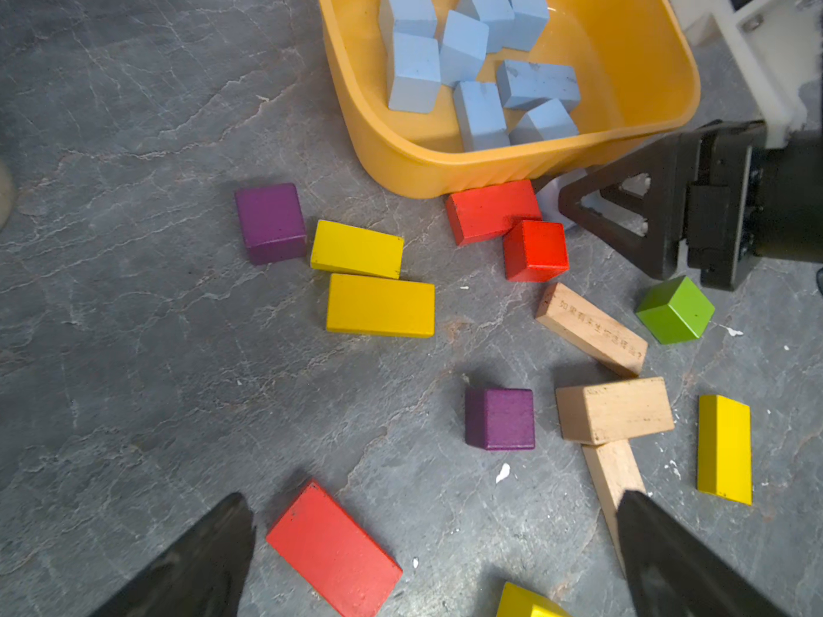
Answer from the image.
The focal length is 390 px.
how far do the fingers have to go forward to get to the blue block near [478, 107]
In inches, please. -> 8.9
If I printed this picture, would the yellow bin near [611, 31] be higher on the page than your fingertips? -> yes
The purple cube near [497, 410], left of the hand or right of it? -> right
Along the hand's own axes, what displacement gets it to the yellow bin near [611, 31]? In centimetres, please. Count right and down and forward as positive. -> (14.1, -11.1, 30.0)
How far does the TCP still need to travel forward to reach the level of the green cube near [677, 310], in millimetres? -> 159
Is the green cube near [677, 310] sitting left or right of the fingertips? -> right
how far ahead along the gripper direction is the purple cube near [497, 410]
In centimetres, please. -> 9.2
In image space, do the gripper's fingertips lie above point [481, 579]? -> yes
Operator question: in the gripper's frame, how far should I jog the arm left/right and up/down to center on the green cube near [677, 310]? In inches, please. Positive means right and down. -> (6.3, 1.8)
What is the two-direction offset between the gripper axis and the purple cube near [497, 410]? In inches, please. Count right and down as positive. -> (1.3, 2.5)
